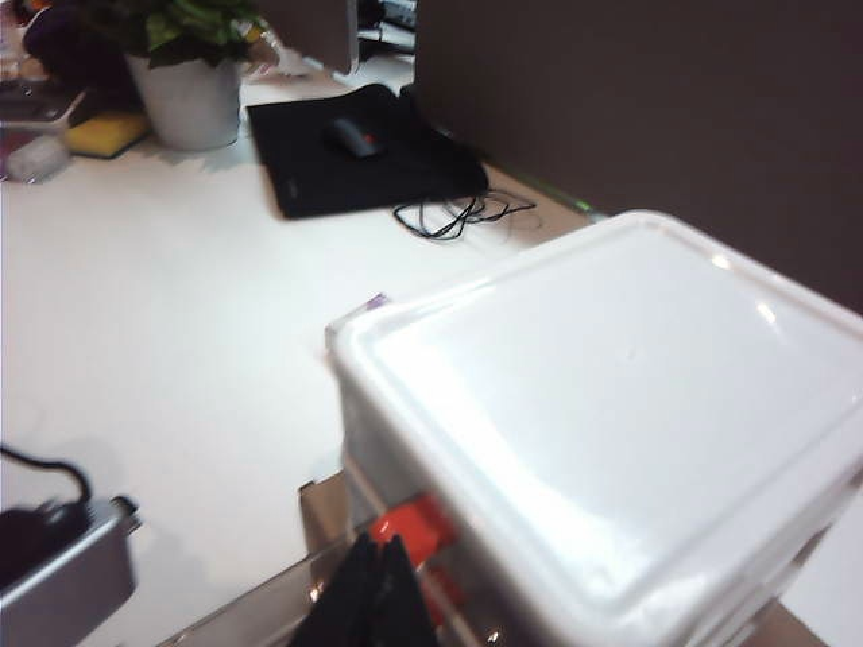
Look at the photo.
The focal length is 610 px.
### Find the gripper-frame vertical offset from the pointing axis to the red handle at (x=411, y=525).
down: 6.2 centimetres

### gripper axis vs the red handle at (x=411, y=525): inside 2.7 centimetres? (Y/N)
N

